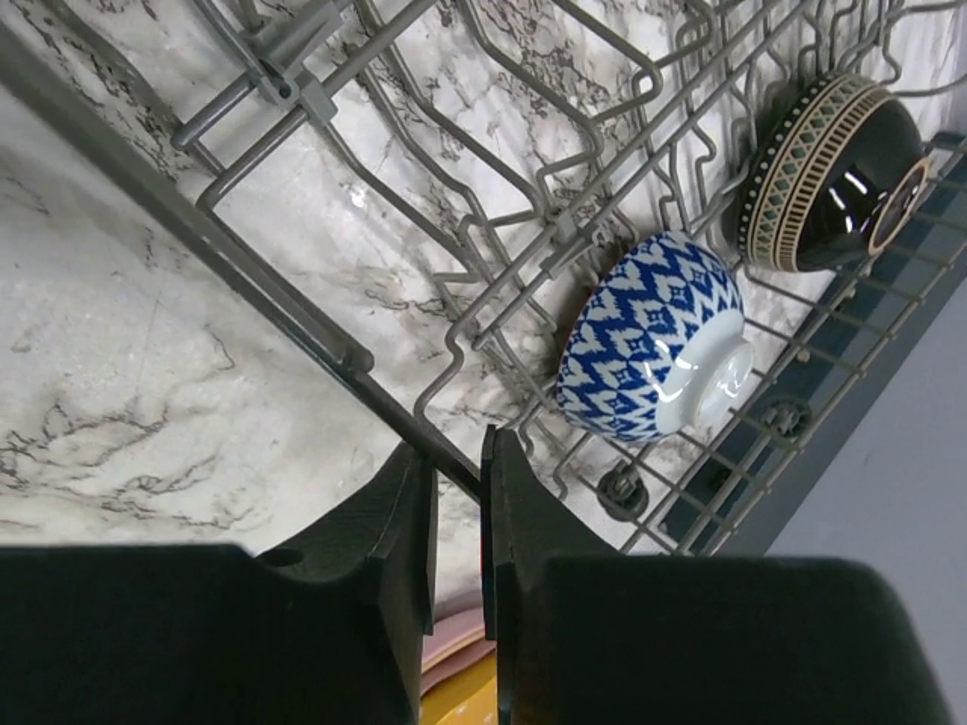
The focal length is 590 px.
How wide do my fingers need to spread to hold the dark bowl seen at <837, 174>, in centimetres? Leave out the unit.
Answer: 8.8
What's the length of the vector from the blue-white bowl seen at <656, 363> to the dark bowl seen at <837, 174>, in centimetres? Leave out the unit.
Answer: 14.1
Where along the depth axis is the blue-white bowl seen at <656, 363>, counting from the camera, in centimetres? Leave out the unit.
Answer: 26.0
